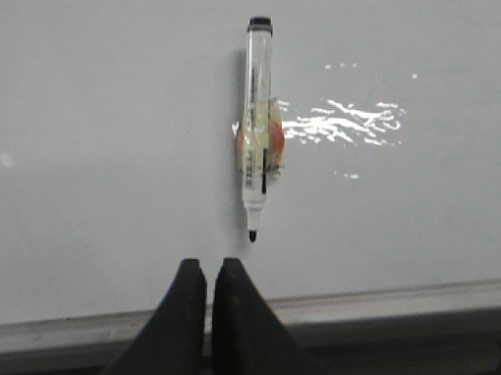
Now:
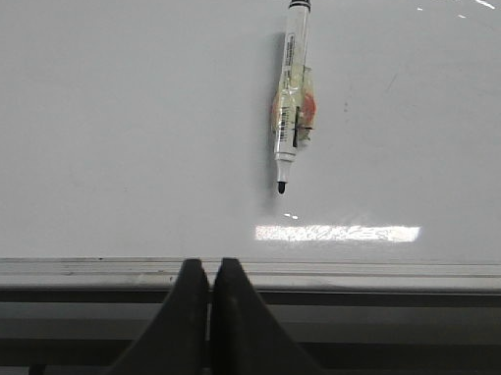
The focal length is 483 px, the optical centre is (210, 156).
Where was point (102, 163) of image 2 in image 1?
[57, 217]
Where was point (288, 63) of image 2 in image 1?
[251, 99]
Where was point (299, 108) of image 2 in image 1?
[266, 150]
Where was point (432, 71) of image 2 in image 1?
[410, 84]
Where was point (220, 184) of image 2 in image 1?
[187, 229]
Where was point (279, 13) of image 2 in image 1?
[238, 27]
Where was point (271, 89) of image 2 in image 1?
[234, 120]
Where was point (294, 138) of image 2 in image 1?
[263, 184]
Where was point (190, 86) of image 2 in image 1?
[143, 122]
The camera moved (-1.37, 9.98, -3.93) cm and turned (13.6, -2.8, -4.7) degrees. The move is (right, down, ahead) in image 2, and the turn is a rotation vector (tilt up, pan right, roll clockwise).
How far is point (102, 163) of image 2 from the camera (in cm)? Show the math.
Match in image 1: (57, 217)
Lens distortion: small
With the camera's turn undone = (57, 217) rotated by (-13.6, 2.8, 4.7) degrees = (65, 325)
Parallax in y = 325 − 163 = 162 px
Pixels from centre = 325 − 156 = 169 px
Depth = (focal length × move down − pixels from centre × move ahead) ÷ parallax = (483 × 9.98 − 169 × (-3.93)) ÷ 162 = (4820.34 − (-664.17)) ÷ 162 = 5484.51 ÷ 162 = 33.9 cm
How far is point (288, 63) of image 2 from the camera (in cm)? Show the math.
Match in image 1: (251, 99)
Lens distortion: small
With the camera's turn undone = (251, 99) rotated by (-13.6, 2.8, 4.7) degrees = (275, 219)
Parallax in y = 219 − 63 = 156 px
Pixels from centre = 219 − 156 = 63 px
Depth = (focal length × move down − pixels from centre × move ahead) ÷ parallax = (483 × 9.98 − 63 × (-3.93)) ÷ 156 = (4820.34 − (-247.59)) ÷ 156 = 5067.93 ÷ 156 = 32.5 cm
